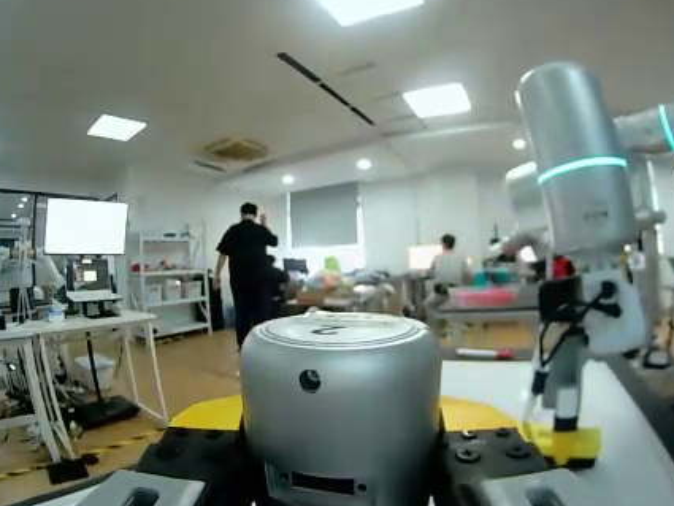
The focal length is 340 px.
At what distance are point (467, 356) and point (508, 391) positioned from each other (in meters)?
0.242

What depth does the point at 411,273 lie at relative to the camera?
16.472 ft

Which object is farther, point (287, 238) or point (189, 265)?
point (287, 238)

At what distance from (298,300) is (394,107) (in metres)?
2.307

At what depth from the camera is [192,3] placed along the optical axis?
1568mm

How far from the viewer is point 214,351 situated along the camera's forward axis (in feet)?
12.398

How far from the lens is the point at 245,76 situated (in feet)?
8.489

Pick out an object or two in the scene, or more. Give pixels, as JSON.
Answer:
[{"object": "probe", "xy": [341, 403]}]

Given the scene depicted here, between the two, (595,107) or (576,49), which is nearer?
(595,107)

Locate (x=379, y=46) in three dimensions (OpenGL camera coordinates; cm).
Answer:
(32.3, 162.1, -226.9)

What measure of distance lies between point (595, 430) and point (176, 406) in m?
2.557

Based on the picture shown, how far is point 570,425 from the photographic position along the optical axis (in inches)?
9.08

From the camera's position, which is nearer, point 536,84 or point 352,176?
point 536,84

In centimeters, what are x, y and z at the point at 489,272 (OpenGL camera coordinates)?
(92.8, -11.6, -190.4)

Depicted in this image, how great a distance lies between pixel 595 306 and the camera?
0.219m

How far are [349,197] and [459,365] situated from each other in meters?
5.196

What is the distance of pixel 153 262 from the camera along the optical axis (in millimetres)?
4506

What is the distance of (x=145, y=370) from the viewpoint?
288.0 centimetres
